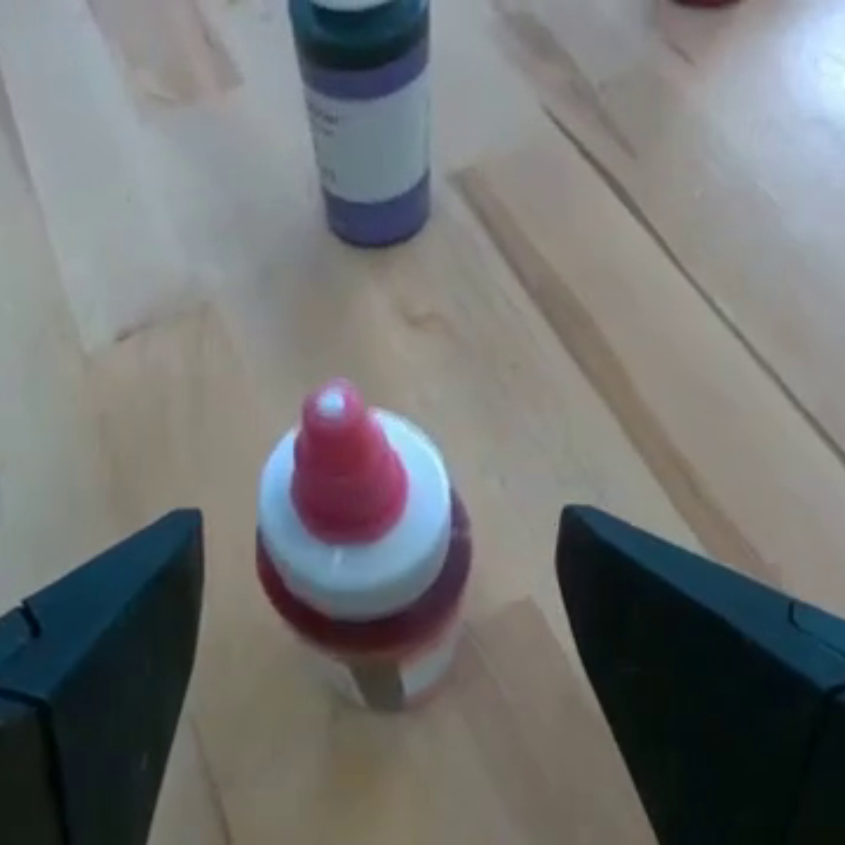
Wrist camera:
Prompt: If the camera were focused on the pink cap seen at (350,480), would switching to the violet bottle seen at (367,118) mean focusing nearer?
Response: no

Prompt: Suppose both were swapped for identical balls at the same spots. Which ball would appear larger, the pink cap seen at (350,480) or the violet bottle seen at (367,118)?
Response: the pink cap

